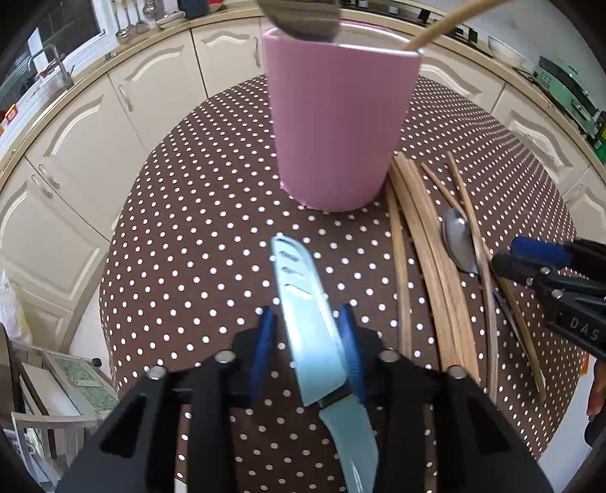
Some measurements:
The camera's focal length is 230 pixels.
What depth does the camera see the pink holder near (337,125) at? No need to be exact.
Approx. 10 cm.
I'm wondering how far the light-blue knife near (306,318) is from the pink holder near (337,125). No need to be exact.
Approx. 10 cm.
Give an estimate of the distance between the point at (380,396) and the point at (354,240). No need to be exact.
Approx. 10 cm.
How much more distant from the viewpoint is the light-blue knife near (306,318) than the point at (380,396)? No need to be exact.
Approx. 5 cm.
farther from camera: the point at (354,240) or the point at (222,170)?
The point at (222,170).
What depth would a depth sensor at the camera report for the point at (466,188)? No need to be exact.
Approx. 17 cm.
